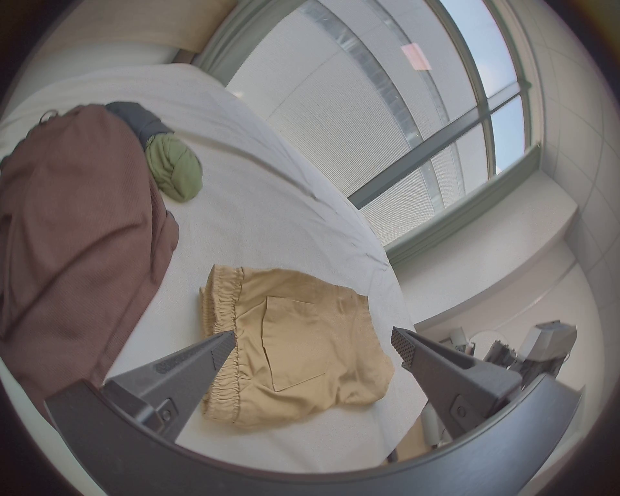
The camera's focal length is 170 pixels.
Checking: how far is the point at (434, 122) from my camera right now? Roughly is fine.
The point at (434, 122) has a depth from the camera of 99 centimeters.
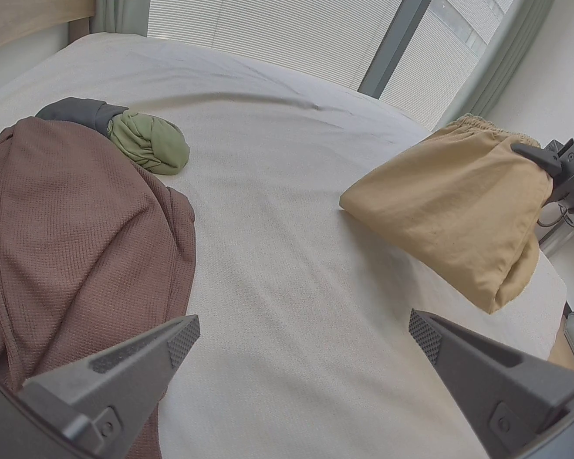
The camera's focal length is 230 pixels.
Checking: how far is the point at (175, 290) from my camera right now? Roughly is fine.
The point at (175, 290) has a depth from the camera of 20 centimeters.
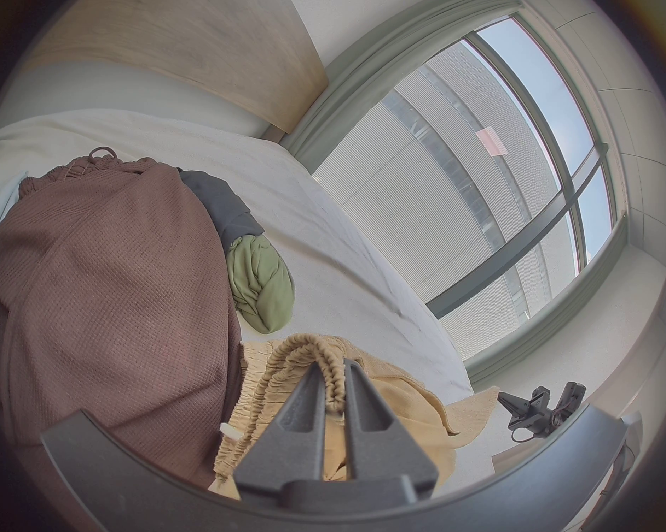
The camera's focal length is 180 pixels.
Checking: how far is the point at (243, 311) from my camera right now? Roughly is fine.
The point at (243, 311) has a depth from the camera of 20 centimeters.
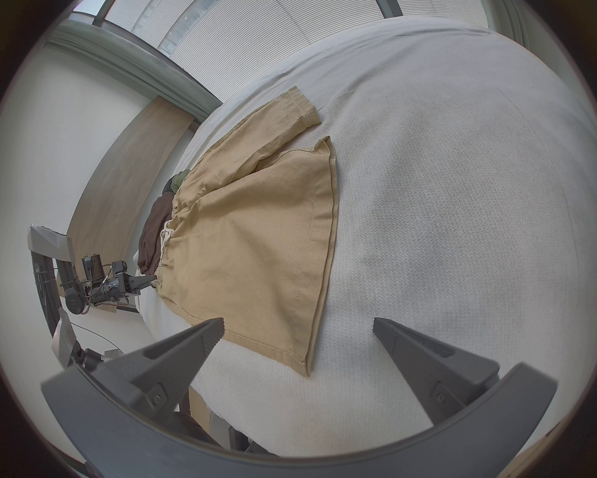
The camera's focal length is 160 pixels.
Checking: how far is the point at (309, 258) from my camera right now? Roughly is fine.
The point at (309, 258) has a depth from the camera of 14 centimeters.
